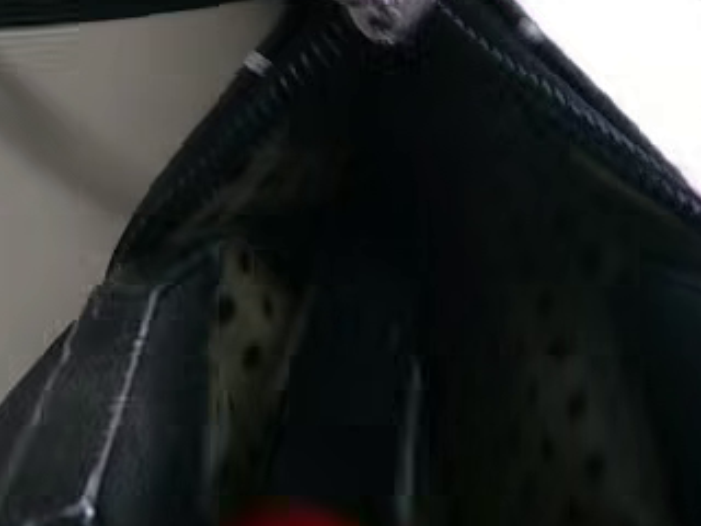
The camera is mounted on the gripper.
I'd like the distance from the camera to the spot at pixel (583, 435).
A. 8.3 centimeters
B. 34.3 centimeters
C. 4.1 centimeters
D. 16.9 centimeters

A.

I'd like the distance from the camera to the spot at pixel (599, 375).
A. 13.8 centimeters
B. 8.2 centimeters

B.

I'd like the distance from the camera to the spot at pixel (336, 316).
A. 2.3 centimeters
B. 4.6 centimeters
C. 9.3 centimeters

C.

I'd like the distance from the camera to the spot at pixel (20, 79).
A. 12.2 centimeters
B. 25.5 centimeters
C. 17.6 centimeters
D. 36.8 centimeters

A.

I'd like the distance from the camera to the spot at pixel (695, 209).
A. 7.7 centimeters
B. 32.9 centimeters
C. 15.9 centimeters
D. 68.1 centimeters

A.

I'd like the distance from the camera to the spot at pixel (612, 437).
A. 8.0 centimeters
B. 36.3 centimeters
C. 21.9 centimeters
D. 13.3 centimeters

A.

